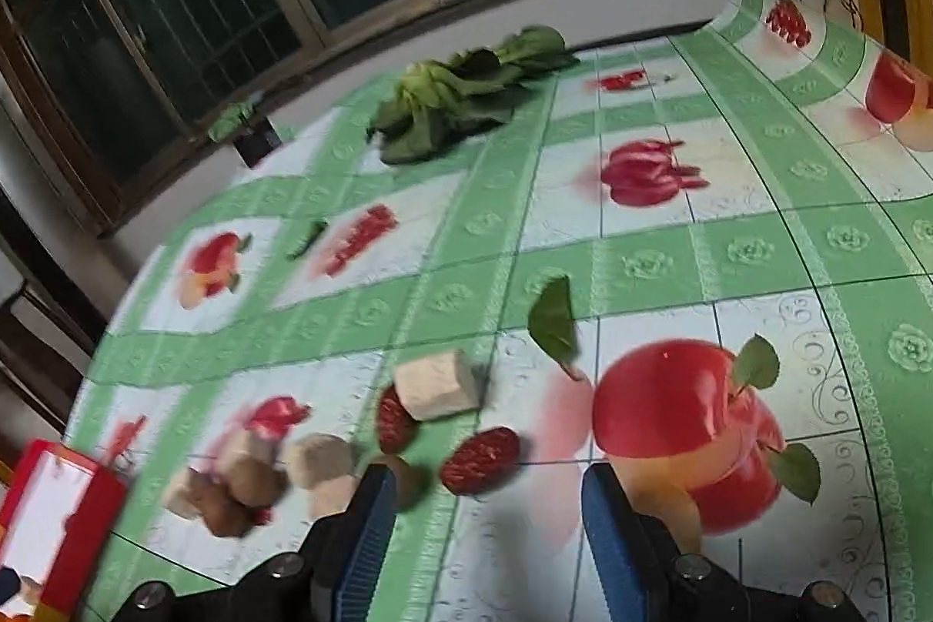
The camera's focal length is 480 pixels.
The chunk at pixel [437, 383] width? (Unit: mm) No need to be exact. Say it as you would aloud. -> thirty millimetres
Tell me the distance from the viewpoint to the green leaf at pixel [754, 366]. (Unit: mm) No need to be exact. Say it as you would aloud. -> one hundred fifty-one millimetres
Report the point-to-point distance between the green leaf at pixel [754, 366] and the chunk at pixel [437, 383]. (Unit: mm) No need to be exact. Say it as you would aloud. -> one hundred seventeen millimetres
